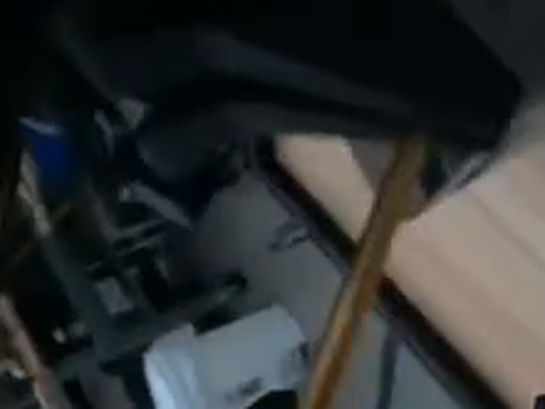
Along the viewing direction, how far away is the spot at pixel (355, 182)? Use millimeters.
579 mm.
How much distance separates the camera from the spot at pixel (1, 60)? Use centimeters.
16.2 cm.
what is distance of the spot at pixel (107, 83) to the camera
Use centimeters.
14.5 cm.
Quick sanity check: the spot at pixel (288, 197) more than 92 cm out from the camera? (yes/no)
No.
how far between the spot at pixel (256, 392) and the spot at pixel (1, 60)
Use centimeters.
311.6 cm.
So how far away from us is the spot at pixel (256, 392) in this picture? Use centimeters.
317.8 cm.
